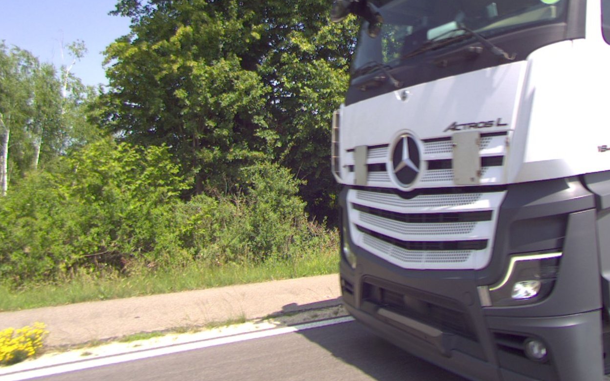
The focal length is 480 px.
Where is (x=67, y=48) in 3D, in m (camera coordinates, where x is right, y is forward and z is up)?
(-14.50, 30.35, 8.40)

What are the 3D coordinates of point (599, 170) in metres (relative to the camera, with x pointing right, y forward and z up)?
(2.06, 3.24, 0.13)

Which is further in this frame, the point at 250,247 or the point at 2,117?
the point at 2,117

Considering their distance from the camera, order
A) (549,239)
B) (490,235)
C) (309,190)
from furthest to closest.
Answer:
(309,190)
(490,235)
(549,239)

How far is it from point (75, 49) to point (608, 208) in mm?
33365

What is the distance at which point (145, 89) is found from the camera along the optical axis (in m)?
12.0

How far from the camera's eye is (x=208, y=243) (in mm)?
10279

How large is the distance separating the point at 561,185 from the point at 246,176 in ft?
28.5

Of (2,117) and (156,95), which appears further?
(2,117)

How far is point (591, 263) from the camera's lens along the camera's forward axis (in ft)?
10.6

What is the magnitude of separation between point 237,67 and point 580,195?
34.8 ft

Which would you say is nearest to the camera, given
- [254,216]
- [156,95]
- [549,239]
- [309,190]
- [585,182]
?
[585,182]

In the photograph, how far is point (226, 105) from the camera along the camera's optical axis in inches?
466

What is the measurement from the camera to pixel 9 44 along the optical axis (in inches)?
1126

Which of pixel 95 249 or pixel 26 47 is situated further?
pixel 26 47

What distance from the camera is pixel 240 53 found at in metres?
14.1

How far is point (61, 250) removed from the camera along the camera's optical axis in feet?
28.5

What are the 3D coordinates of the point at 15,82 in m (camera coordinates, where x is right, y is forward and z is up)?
(-15.96, 27.75, 5.78)

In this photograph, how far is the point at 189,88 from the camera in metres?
11.7

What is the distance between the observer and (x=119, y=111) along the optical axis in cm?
1444

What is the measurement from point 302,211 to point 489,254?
748cm

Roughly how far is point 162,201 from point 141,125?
3.88m

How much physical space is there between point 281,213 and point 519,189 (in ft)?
24.1
